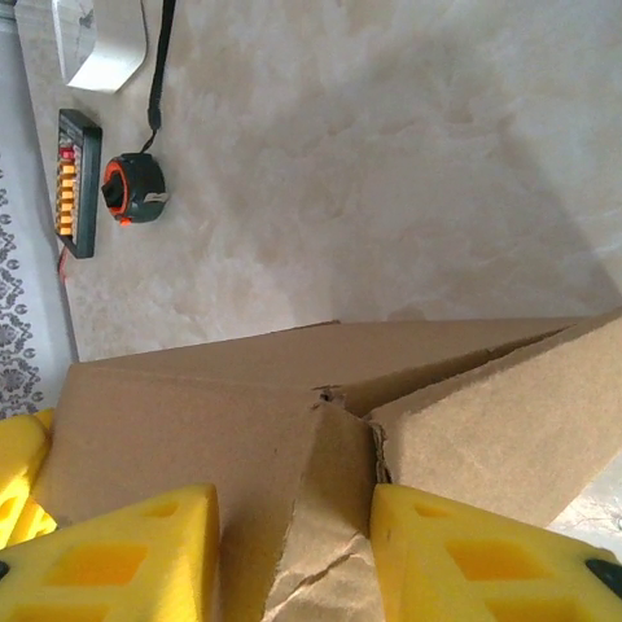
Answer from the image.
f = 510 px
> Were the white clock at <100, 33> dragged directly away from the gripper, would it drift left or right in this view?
left
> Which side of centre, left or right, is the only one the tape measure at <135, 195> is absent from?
right
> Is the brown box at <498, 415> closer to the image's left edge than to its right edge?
no
